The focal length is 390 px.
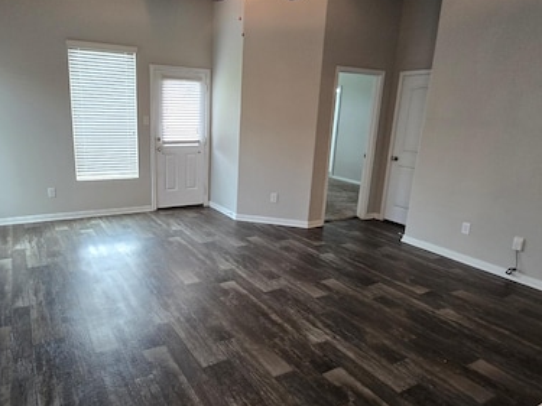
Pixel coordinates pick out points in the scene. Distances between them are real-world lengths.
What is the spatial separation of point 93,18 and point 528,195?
16.3ft

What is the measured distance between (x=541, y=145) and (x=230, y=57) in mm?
3409

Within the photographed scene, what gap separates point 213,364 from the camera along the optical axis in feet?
7.49

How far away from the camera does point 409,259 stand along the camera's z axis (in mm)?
4338

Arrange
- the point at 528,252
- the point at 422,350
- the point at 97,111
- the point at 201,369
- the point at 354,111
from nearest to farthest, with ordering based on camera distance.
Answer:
the point at 201,369, the point at 422,350, the point at 528,252, the point at 97,111, the point at 354,111

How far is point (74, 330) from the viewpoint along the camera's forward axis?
8.07 ft

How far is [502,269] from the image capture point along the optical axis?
406 centimetres

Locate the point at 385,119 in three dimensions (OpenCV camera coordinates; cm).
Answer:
(148, -112, 550)

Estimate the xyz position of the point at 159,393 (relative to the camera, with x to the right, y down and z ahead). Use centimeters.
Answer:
(-60, 101, 200)

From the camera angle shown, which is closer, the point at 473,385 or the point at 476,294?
the point at 473,385

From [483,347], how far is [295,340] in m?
1.24

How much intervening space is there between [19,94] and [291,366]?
13.7 ft

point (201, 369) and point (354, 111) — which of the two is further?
point (354, 111)

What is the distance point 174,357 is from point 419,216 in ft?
11.1

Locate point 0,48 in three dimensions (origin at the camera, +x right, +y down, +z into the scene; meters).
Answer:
(-3.01, -1.72, 3.97)

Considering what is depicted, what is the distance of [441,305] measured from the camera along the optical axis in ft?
10.9

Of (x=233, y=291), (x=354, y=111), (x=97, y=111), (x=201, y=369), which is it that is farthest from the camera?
(x=354, y=111)

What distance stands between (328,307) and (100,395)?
1.79 metres

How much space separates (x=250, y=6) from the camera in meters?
4.63

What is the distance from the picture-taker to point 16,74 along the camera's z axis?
4115 mm

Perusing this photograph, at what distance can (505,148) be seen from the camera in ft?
12.9

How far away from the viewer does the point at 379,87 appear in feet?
17.5

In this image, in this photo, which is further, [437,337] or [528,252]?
[528,252]
